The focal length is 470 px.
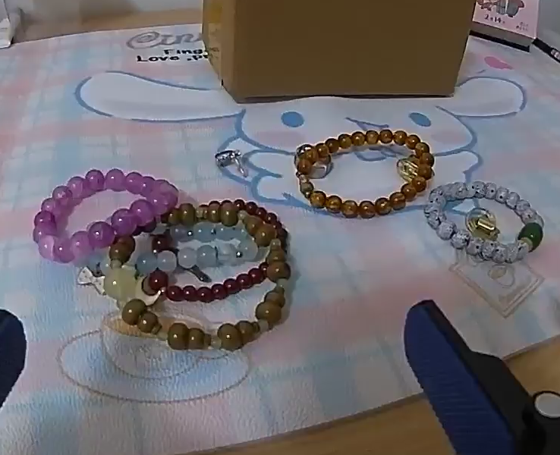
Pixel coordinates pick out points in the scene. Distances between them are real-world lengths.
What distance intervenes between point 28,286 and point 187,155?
0.114 meters

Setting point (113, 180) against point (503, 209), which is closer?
point (113, 180)

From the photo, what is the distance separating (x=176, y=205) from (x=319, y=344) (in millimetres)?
86

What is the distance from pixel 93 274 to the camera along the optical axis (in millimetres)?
174

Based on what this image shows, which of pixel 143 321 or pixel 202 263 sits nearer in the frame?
pixel 143 321

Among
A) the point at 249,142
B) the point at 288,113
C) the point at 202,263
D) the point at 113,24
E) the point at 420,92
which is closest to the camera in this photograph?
the point at 202,263

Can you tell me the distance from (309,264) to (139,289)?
0.233 feet

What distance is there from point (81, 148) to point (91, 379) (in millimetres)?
148

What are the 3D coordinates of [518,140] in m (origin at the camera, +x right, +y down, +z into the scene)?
(0.173, -0.058, 0.301)

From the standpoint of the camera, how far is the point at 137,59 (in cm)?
34.4

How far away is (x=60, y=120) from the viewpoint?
0.264 metres

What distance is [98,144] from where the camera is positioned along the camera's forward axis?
247 mm

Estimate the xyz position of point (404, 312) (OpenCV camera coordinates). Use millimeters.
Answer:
(49, 34, 179)

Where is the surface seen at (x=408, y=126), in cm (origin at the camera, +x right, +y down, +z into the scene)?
(8.6, -6.5, 29.6)

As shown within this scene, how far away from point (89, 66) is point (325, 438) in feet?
1.044

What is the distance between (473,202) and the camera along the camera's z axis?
23.9 centimetres

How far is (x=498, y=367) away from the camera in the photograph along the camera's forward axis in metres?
0.086

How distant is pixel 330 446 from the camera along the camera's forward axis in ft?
0.451

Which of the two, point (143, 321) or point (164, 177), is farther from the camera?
point (164, 177)

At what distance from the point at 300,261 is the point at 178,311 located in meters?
0.056

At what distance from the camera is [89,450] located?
123mm

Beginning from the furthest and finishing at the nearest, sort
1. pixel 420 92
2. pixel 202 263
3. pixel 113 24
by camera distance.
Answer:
pixel 113 24, pixel 420 92, pixel 202 263

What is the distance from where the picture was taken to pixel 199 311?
0.558 feet
